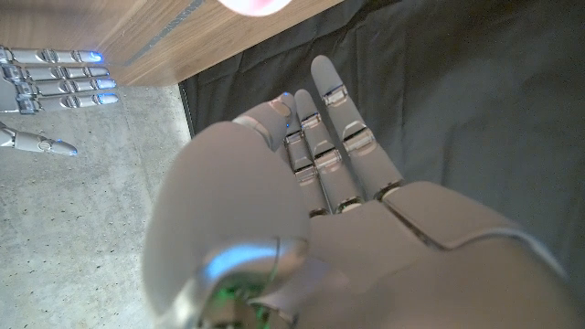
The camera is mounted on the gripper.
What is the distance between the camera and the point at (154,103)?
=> 894 millimeters
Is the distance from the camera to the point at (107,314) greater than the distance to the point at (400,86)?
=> yes
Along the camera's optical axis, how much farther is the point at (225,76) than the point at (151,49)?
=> 220 millimeters
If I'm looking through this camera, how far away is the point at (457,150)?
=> 455 millimeters
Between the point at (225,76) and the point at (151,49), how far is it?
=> 258 millimeters
